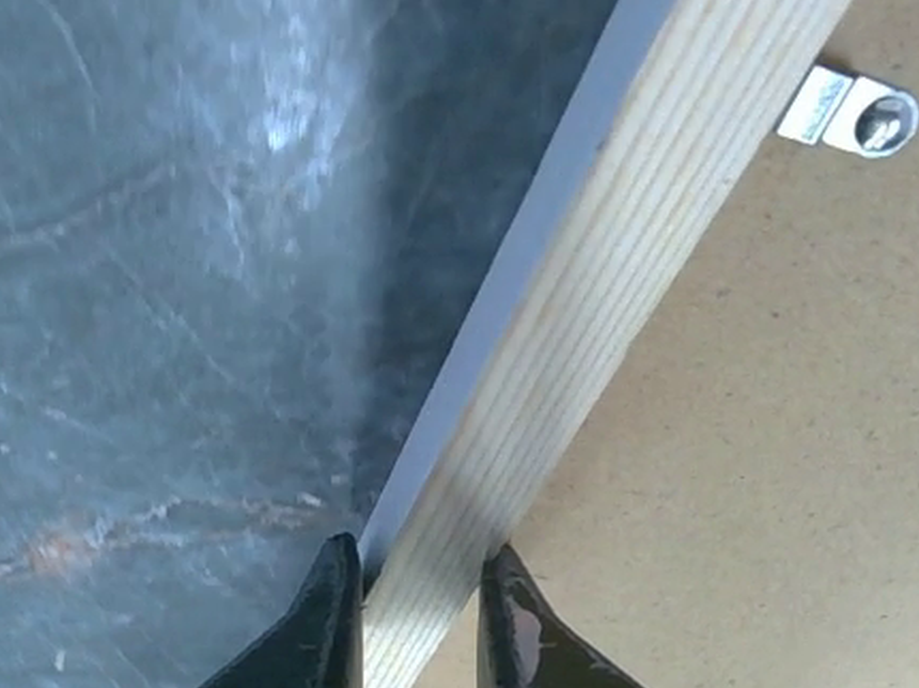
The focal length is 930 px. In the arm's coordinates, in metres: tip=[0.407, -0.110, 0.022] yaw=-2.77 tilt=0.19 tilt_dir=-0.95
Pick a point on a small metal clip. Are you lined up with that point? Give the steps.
Small metal clip: pixel (849, 114)
Going straight down, the gripper lands at: (427, 558)
Offset right in the image ≈ 0.050 m
Offset up in the image ≈ 0.070 m
Image right, in the arm's axes = (cos(yaw), sin(yaw)) = (cos(-2.77), sin(-2.77)) = (-0.932, -0.363)
Image up, in the arm's axes = (-sin(yaw), cos(yaw)) = (0.363, -0.932)
Move = offset right * image right + offset up * image up = 0.050 * (-0.932, -0.363) + 0.070 * (0.363, -0.932) = (-0.021, -0.083) m
New position = tip + move = (0.407, -0.110) + (-0.021, -0.083) = (0.386, -0.193) m
Length of the move = sqrt((-0.021)^2 + (-0.083)^2) = 0.086 m
Lined up (within 0.02 m)? 0.086 >= 0.02, so no
